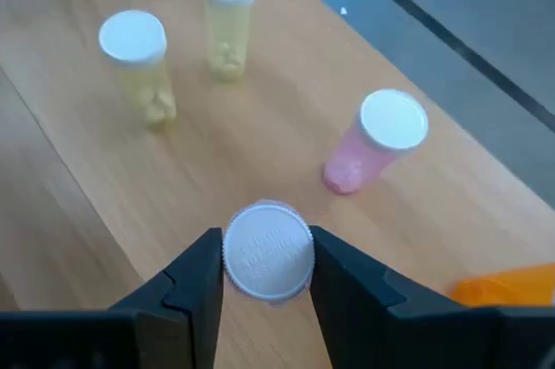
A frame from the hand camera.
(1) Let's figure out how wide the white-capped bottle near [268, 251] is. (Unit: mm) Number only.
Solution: 25
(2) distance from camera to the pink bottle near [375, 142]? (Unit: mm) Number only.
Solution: 123
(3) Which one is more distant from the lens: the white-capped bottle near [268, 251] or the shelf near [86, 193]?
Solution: shelf
